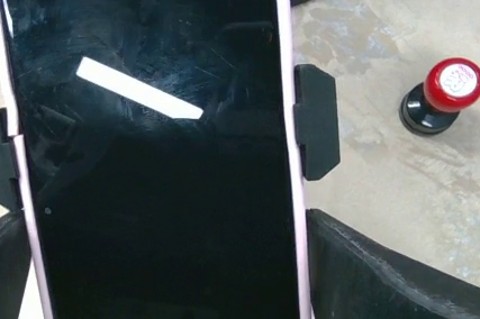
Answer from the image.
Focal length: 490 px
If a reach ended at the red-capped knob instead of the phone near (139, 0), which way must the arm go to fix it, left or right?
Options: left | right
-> left
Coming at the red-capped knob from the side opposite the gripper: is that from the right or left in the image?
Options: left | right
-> right
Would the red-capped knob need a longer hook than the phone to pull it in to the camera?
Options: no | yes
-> yes
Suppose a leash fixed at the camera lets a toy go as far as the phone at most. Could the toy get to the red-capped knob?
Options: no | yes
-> no
